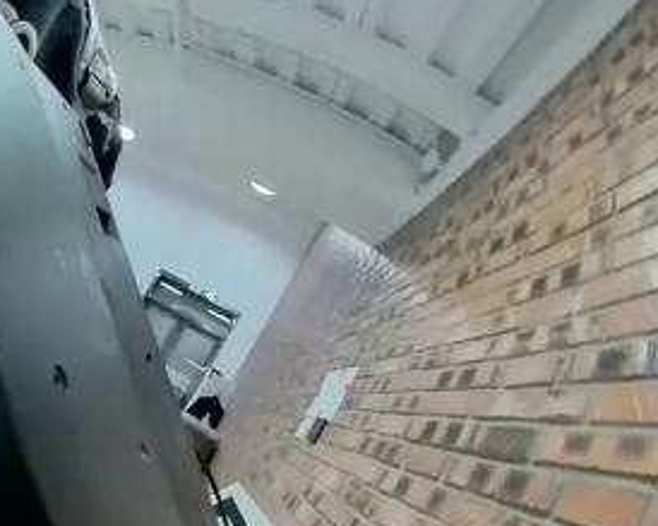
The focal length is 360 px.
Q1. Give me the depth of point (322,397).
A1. around 1.438 metres

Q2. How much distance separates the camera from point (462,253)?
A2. around 1.131 metres

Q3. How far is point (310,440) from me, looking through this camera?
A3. around 1.235 metres

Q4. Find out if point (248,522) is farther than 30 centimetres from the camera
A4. no

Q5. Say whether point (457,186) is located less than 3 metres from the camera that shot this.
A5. yes

